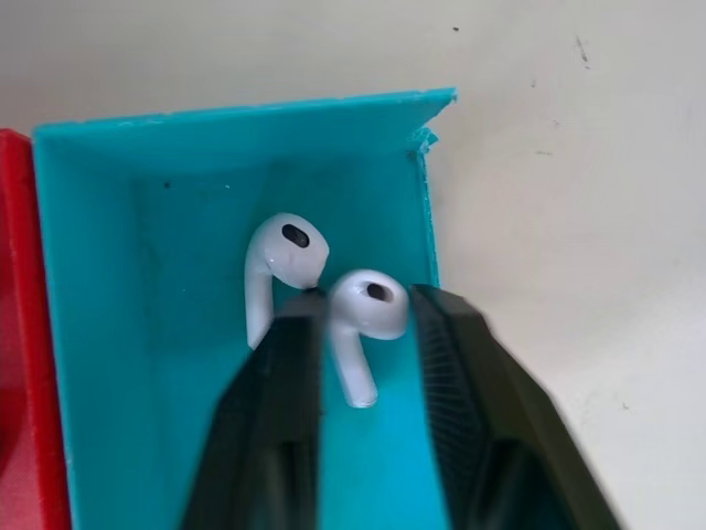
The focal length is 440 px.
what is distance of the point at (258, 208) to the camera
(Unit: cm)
~11.3 cm
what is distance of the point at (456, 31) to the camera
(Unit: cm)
~11.9 cm
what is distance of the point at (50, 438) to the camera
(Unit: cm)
~8.4 cm
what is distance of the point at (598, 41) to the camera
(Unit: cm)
~12.4 cm
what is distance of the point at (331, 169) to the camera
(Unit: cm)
~11.3 cm
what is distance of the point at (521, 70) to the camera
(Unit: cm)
~12.2 cm
